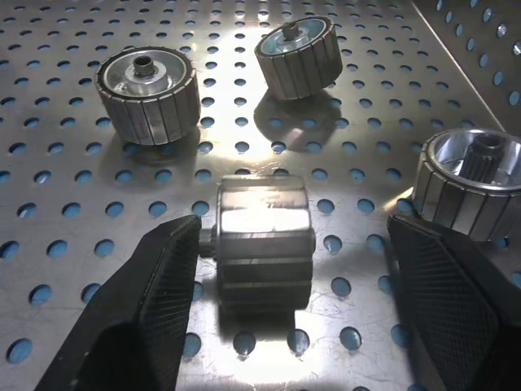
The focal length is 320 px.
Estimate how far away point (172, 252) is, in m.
0.08
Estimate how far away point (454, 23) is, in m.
0.20
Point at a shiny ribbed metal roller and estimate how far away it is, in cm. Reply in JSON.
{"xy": [145, 85], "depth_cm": 12.4}
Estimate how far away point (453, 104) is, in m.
0.17
